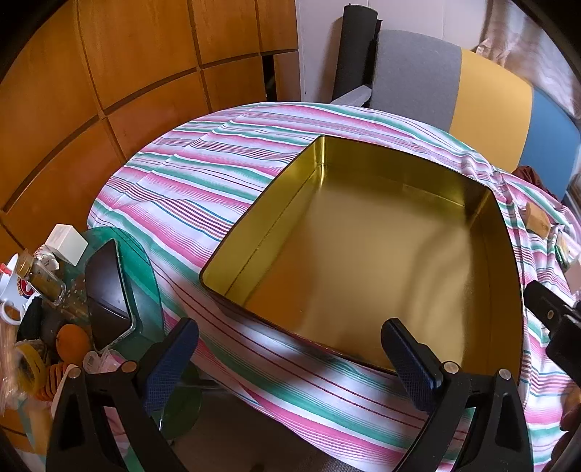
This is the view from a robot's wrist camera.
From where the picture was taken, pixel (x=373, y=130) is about 16 in away.
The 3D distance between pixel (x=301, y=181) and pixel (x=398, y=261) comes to 6 in.
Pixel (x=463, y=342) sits 6 in from the camera.
